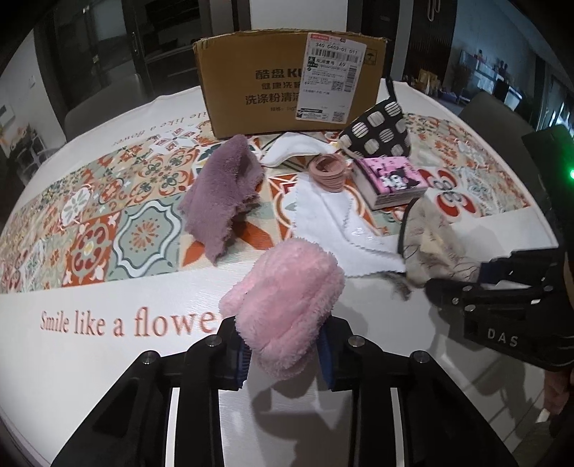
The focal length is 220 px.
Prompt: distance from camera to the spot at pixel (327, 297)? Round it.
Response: Around 0.09 meters.

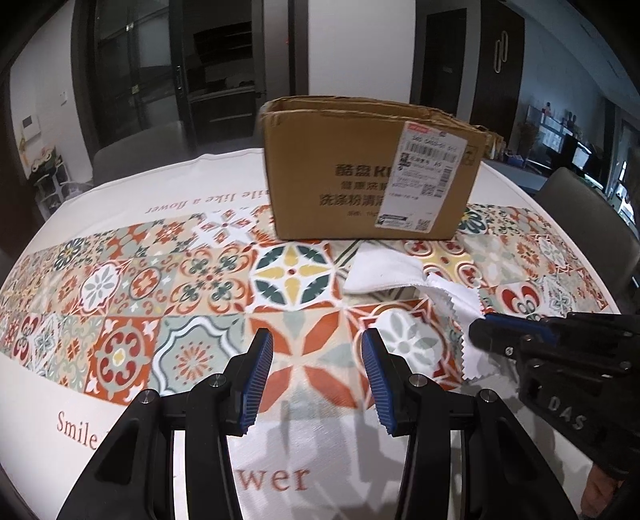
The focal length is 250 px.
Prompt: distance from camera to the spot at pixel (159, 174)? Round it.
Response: Around 0.49 meters.

